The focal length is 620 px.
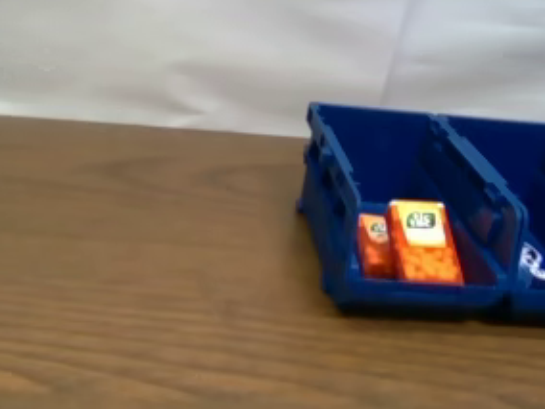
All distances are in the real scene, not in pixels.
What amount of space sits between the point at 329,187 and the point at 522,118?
0.315m

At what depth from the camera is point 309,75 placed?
0.598 m

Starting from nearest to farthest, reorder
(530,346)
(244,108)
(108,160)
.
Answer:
1. (530,346)
2. (108,160)
3. (244,108)

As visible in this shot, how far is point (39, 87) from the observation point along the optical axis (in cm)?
56.5

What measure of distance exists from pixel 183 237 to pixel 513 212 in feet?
0.694

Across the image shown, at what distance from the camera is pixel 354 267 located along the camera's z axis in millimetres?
367

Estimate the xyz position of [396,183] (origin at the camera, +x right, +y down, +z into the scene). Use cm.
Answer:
(9.7, -1.6, 52.5)

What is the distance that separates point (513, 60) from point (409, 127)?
0.179 metres

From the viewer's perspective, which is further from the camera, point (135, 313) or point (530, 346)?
point (530, 346)

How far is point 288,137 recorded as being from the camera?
62.7 cm

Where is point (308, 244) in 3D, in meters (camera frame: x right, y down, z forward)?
(0.024, 0.030, 0.460)

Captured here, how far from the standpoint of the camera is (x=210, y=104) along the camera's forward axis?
1.966 feet

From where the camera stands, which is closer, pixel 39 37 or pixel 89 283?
pixel 89 283

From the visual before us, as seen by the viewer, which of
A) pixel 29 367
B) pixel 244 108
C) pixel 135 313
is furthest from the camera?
pixel 244 108

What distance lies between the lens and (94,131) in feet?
1.881

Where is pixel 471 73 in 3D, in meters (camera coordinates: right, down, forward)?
(0.182, -0.121, 0.622)

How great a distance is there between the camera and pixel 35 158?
50.9 centimetres

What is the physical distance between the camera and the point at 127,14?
0.545 metres

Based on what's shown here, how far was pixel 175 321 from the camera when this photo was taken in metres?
0.361

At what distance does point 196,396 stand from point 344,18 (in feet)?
1.259

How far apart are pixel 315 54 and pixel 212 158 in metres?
0.135

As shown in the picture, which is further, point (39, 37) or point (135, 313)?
point (39, 37)

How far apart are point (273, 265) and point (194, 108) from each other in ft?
0.747
